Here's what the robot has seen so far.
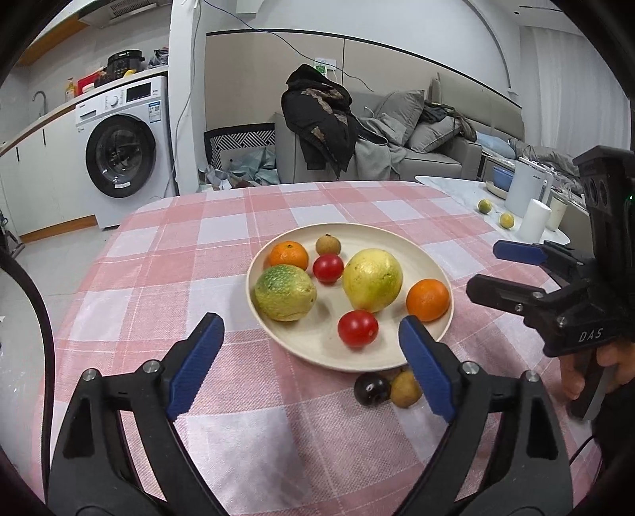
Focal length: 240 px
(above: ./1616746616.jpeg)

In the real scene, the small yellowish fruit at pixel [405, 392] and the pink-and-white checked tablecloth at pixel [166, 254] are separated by 11.9 inches, point to point.
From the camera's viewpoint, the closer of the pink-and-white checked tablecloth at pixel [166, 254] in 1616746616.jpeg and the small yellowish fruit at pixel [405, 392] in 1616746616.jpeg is the small yellowish fruit.
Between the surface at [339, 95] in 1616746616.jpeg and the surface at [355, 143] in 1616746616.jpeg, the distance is 11.0 inches.
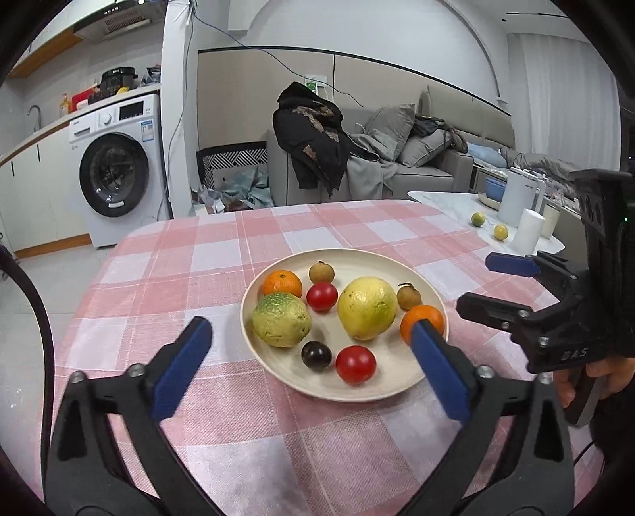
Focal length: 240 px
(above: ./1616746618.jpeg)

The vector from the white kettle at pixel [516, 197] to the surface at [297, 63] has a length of 67.7 inches.
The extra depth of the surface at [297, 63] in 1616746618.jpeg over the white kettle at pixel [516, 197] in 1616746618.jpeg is 31.7 inches.
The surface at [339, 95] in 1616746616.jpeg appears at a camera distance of 41.9 inches.
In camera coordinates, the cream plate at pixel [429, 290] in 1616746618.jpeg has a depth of 9.4 inches.
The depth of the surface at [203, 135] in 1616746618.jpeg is 60.8 inches.
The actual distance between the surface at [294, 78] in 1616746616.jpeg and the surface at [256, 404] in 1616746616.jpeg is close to 53.3 inches.
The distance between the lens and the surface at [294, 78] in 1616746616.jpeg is 41.2 inches.
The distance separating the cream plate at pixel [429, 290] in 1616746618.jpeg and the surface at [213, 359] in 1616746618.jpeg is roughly 8.8 inches.
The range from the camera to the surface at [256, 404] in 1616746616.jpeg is 5.6 inches.
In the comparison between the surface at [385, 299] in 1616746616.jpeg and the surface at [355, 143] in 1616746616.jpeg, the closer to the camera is the surface at [385, 299] in 1616746616.jpeg.
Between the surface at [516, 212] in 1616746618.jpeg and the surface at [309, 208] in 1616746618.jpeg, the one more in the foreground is the surface at [309, 208] in 1616746618.jpeg.
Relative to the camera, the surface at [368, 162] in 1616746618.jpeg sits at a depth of 46.5 inches.
